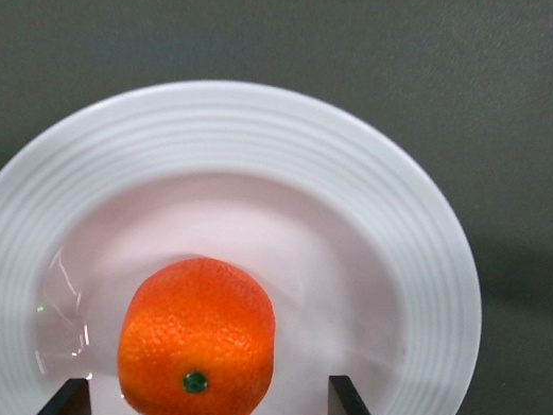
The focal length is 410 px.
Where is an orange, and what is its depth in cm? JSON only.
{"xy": [196, 345], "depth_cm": 13.5}
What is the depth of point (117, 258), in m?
0.17
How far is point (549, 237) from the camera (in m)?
0.19
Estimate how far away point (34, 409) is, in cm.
18.9
